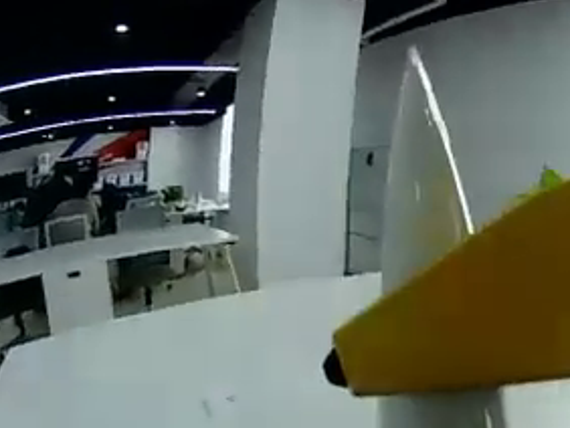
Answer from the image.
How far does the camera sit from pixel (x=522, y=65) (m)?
I'd say 2.49 m.
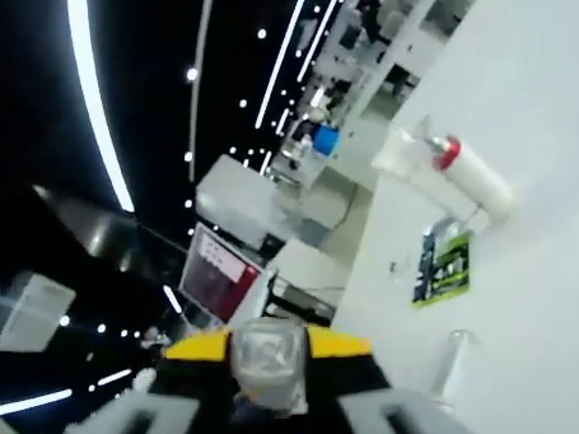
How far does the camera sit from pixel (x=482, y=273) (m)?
I'd say 0.26 m.
